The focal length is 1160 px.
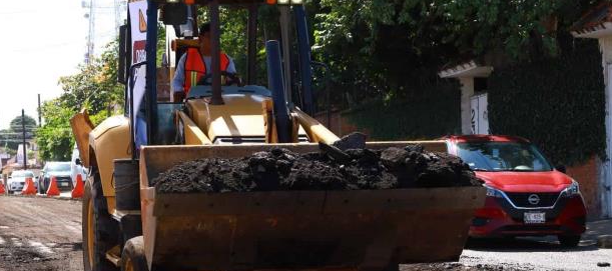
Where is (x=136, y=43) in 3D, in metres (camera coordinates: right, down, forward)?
(-1.43, -0.78, 9.87)

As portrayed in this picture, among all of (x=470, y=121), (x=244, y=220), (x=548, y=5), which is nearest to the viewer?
(x=244, y=220)

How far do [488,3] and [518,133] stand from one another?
200 inches

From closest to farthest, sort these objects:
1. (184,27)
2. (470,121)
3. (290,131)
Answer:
(290,131)
(184,27)
(470,121)

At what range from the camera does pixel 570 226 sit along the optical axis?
16.6m

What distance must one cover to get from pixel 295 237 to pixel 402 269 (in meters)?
5.61

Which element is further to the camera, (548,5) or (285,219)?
(548,5)

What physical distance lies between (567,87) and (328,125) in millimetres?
14271

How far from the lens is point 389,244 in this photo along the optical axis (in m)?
8.16

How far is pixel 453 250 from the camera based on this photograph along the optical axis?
8.35 m

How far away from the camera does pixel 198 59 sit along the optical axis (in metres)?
9.97

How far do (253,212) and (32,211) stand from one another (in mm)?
23177

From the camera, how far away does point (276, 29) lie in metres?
10.3

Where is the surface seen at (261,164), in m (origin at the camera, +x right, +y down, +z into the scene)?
(-0.29, 0.19, 7.63)

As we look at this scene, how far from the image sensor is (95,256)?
10.1 m

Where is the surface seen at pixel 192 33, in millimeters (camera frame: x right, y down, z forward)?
(-1089, -983, 11223)

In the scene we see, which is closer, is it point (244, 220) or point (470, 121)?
point (244, 220)

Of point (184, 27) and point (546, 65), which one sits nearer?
point (184, 27)

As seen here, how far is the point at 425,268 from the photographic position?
13667 mm

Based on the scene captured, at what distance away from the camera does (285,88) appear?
993cm

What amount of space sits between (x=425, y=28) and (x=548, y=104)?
3754 millimetres

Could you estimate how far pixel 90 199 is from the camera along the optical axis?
35.3 ft

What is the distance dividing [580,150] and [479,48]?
288 centimetres
